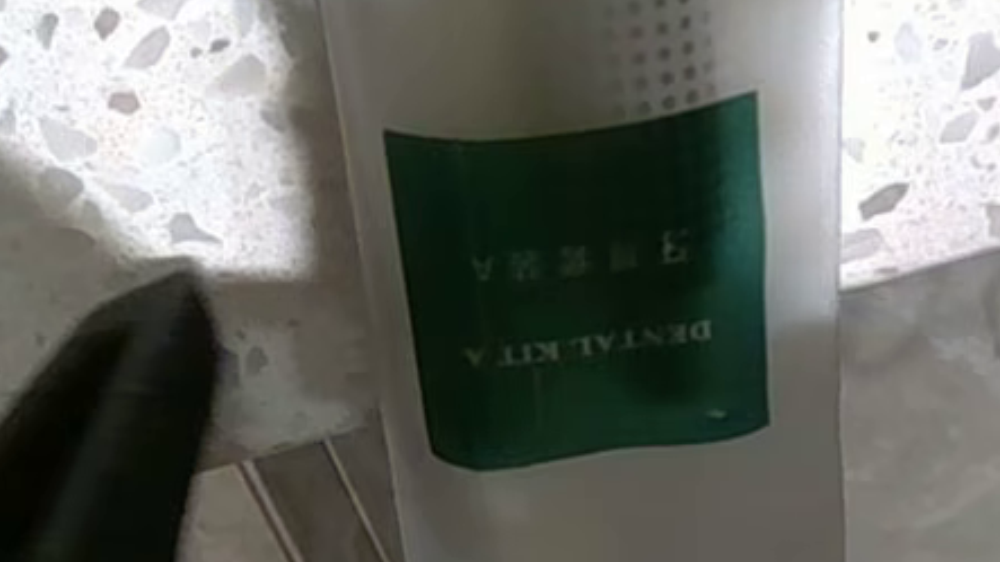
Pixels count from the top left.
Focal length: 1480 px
Estimate the offset from the camera to the green label in centimetres, expressed along x right, y forward, z up.
(0.3, 10.9, 1.3)
